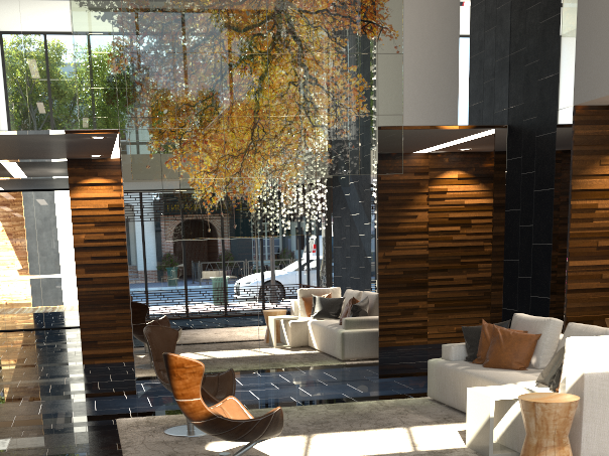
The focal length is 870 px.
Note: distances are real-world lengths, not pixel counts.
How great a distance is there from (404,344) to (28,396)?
5955mm

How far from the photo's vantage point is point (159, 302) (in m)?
9.48

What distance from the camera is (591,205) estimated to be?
9172 millimetres

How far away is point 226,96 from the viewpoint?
8.78 meters

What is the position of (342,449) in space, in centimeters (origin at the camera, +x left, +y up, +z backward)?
(-30, -168, -655)

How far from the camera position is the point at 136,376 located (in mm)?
9392

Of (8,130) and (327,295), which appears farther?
(327,295)

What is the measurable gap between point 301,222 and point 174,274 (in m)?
1.59

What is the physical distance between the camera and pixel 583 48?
905cm

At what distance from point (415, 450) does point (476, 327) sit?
84.1 inches

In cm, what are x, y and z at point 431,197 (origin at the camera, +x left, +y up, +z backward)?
(-185, 40, -1337)

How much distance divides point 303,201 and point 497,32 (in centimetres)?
317

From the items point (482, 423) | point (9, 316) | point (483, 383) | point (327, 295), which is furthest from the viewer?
point (9, 316)

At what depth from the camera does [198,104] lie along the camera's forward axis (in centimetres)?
871

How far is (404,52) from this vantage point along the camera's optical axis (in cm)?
1020

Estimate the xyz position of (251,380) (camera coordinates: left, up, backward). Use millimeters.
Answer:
(589, -1684, -9704)

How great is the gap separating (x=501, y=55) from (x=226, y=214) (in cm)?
380

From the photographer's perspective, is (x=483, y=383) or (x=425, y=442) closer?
(x=425, y=442)

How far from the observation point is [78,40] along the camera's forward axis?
846 cm

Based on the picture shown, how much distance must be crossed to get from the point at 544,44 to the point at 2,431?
263 inches

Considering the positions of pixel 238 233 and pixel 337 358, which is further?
pixel 337 358

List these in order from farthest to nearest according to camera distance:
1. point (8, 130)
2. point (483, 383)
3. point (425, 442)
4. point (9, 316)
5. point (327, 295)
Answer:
point (9, 316) > point (327, 295) > point (8, 130) > point (483, 383) > point (425, 442)

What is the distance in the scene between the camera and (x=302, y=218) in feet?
29.3
